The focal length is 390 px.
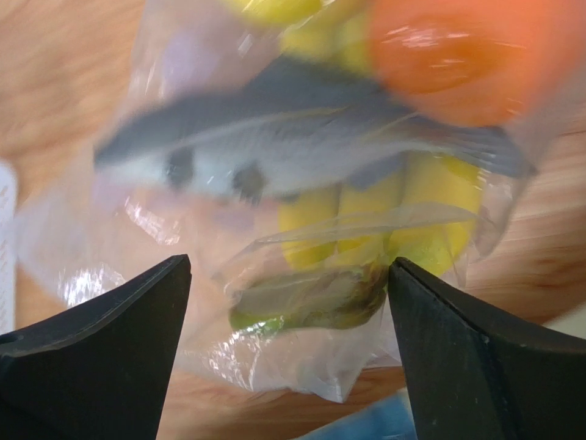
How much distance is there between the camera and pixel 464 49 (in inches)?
8.26

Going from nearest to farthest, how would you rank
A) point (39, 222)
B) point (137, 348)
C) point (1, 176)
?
point (137, 348), point (1, 176), point (39, 222)

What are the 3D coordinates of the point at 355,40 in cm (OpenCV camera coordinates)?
(3.6, -10.3, 22.5)

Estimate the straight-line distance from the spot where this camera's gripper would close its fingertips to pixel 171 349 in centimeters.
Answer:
5.0

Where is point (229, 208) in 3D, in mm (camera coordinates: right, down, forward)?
(-44, -8, 272)

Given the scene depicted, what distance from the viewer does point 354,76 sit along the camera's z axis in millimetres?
230

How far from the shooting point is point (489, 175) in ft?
0.740

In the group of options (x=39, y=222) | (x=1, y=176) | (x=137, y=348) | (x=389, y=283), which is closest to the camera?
(x=137, y=348)

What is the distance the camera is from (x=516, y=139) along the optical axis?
219 mm

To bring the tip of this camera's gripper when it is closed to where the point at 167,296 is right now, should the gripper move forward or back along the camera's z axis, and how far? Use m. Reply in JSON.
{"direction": "back", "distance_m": 0.026}

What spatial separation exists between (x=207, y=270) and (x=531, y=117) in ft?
0.749

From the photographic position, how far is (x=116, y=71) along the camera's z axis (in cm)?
27.0

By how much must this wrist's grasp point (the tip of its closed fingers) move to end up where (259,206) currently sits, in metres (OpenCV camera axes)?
(-0.019, -0.026, 0.112)

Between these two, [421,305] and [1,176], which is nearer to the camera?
[421,305]

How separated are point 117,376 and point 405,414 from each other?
0.174m

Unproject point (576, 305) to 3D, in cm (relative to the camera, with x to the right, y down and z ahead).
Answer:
(16.8, 5.0, 23.4)

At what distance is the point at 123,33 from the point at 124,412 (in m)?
0.253

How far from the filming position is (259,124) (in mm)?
250

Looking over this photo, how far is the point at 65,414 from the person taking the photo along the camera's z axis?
0.069m

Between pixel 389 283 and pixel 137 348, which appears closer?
pixel 137 348

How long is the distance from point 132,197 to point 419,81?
212 mm

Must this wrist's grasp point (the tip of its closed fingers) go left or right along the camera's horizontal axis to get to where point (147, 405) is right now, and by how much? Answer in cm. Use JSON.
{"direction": "left", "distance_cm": 3.7}

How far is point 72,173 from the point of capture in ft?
0.975

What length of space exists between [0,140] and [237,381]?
0.266m

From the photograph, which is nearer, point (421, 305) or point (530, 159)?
point (421, 305)

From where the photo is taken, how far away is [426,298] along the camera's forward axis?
0.343 ft

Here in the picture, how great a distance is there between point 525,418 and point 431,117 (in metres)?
0.188
